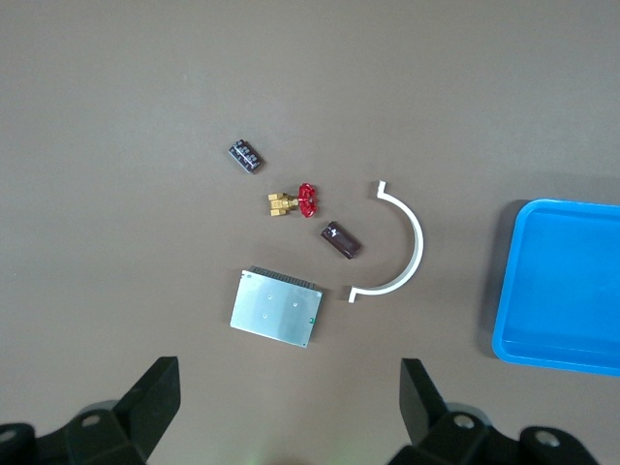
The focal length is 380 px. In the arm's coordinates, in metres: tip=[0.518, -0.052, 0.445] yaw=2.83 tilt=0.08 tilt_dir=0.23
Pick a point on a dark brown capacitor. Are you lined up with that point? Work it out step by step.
Dark brown capacitor: at (334, 232)
Where the gripper would land: (325, 239)
Error right in the picture ≈ 0.016 m
Error up in the picture ≈ 0.012 m
Picture right, in the arm's axes = (cos(yaw), sin(yaw)) = (cos(2.83), sin(2.83)) = (-0.952, 0.307)
Picture up, in the arm's axes = (-sin(yaw), cos(yaw)) = (-0.307, -0.952)
Move = error right × picture right + error up × picture up = 0.016 × (-0.952, 0.307) + 0.012 × (-0.307, -0.952) = (-0.019, -0.007) m
New position = tip + move = (0.518, -0.052) + (-0.019, -0.007) = (0.499, -0.059) m
Length of the move = √((-0.019)² + (-0.007)²) = 0.02025 m
Lined up (within 0.02 m)? 0.02025 ≥ 0.02, so no
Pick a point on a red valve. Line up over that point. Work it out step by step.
Red valve: at (306, 198)
Where the gripper would land: (325, 239)
Error right in the picture ≈ -0.025 m
Error up in the picture ≈ 0.069 m
Picture right, in the arm's axes = (cos(yaw), sin(yaw)) = (cos(2.83), sin(2.83)) = (-0.952, 0.307)
Picture up, in the arm's axes = (-sin(yaw), cos(yaw)) = (-0.307, -0.952)
Move = error right × picture right + error up × picture up = -0.025 × (-0.952, 0.307) + 0.069 × (-0.307, -0.952) = (0.003, -0.073) m
New position = tip + move = (0.518, -0.052) + (0.003, -0.073) = (0.521, -0.125) m
Length of the move = √(0.003² + (-0.073)²) = 0.073 m
Lined up already (within 0.02 m)? 0.073 ≥ 0.02, so no
